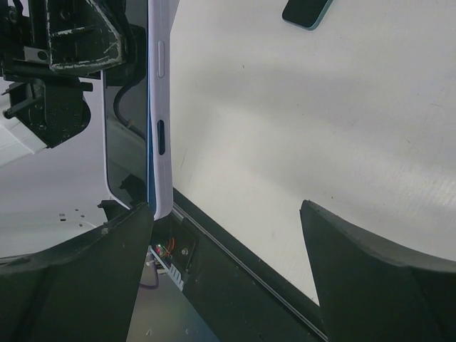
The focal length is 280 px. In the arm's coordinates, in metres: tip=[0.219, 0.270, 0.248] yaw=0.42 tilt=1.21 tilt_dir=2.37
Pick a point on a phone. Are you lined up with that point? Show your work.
Phone: at (304, 13)
Going straight down, the gripper lands at: (373, 214)
Gap right in the image ≈ -0.063 m
Gap up in the image ≈ 0.283 m
Image right, in the arm's axes = (cos(yaw), sin(yaw)) = (cos(0.42), sin(0.42)) = (0.913, 0.408)
Image up, in the arm's axes = (-sin(yaw), cos(yaw)) = (-0.408, 0.913)
Move = gap right × image right + gap up × image up = -0.063 × (0.913, 0.408) + 0.283 × (-0.408, 0.913) = (-0.173, 0.233) m
Target = tip + move = (0.219, 0.270) + (-0.173, 0.233) = (0.046, 0.503) m
Distance to move = √((-0.173)² + 0.233²) = 0.290 m
Lined up (within 0.02 m)? 0.290 ≥ 0.02, so no
